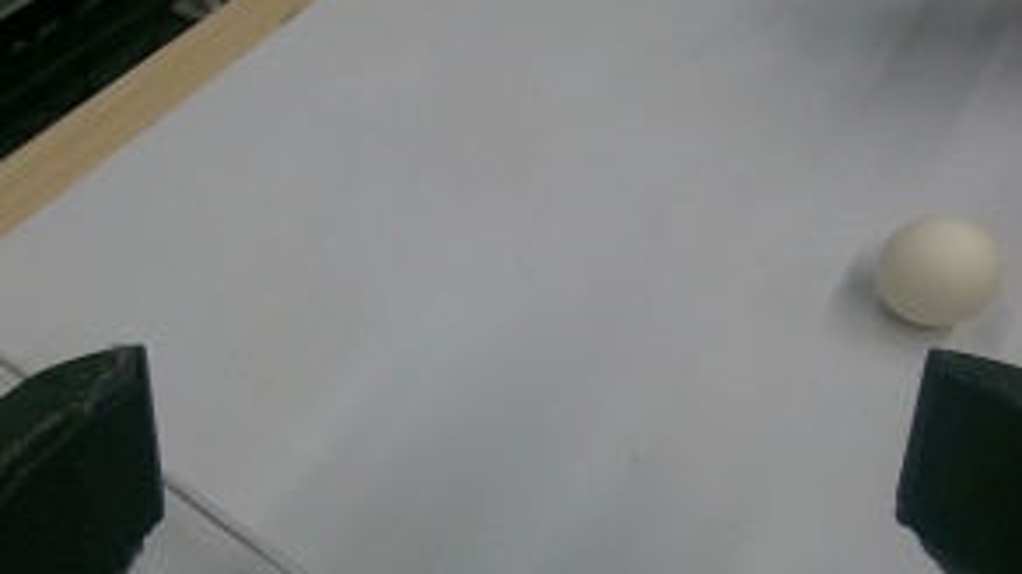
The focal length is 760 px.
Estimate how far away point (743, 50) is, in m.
0.416
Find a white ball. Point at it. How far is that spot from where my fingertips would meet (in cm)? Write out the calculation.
Where the fingertips would meet: pixel (526, 372), depth ~ 11.4 cm
White ball: pixel (939, 257), depth ~ 26.3 cm
Forward = object depth - fingertip depth = 26.3 - 11.4 = 14.9 cm
Right of the fingertips ~ 15.6 cm
Down from the fingertips ~ -3.0 cm
Straight-line distance = sqrt(forward**2 + right**2 + down**2) = sqrt(14.9**2 + 15.6**2 + (-3.0)**2) = 21.8 cm
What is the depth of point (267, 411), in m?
0.307
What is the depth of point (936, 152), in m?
0.348
